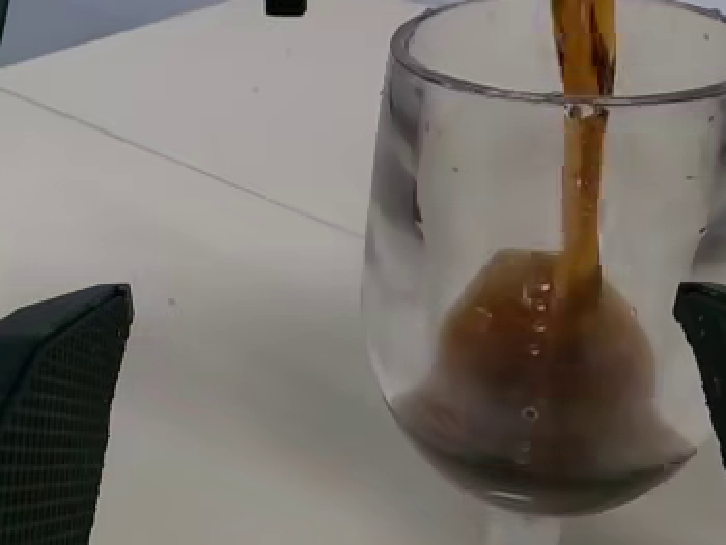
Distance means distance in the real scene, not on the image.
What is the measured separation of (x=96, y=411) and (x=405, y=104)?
7.1 cm

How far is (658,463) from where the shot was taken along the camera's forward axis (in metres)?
0.144

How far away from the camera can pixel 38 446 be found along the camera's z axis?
71 mm

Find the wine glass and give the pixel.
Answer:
(565, 359)

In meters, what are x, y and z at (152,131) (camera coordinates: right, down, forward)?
(-0.144, -0.097, 0.549)

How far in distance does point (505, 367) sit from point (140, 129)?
46.0 centimetres

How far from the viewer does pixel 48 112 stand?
580mm

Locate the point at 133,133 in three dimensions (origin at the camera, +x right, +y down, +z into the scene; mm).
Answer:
(-157, -95, 546)

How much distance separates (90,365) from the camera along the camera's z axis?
8.6 centimetres

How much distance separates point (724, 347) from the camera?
95 millimetres

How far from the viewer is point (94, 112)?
578 millimetres

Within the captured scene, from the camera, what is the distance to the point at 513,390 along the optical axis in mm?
142

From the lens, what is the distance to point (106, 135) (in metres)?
0.545

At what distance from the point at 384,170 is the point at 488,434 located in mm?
50
